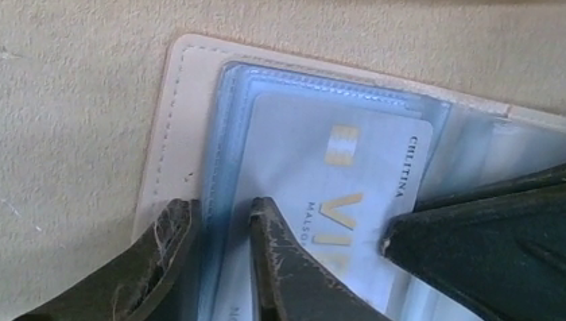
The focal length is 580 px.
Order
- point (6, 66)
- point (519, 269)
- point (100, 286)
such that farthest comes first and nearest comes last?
point (519, 269), point (6, 66), point (100, 286)

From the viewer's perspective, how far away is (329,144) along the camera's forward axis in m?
0.163

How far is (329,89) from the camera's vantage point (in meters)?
0.160

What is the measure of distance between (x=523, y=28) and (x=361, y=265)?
0.087 m

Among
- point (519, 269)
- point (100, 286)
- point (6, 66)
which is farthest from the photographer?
point (519, 269)

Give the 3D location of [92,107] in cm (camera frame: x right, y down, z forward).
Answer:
(-4.7, -1.3, 14.0)

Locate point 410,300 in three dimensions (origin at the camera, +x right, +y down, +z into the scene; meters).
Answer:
(0.040, 0.043, 0.188)

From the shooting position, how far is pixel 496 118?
184 millimetres

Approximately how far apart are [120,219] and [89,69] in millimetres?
40

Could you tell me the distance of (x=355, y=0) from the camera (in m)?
0.156

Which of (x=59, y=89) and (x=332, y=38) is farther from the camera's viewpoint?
(x=332, y=38)

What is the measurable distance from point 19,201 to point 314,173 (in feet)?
0.254

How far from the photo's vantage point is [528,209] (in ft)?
0.488

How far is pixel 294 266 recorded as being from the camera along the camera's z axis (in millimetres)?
97

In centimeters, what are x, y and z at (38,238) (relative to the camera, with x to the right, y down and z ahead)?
(-6.2, 2.0, 14.6)

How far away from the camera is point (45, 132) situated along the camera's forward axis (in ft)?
0.454

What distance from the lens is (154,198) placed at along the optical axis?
154 mm

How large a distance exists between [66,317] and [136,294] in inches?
0.49

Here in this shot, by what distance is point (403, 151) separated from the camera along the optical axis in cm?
17.1

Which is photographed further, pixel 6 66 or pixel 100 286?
pixel 6 66

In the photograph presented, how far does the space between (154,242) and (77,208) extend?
0.050 metres

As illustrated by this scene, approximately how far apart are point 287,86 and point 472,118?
6.2 cm
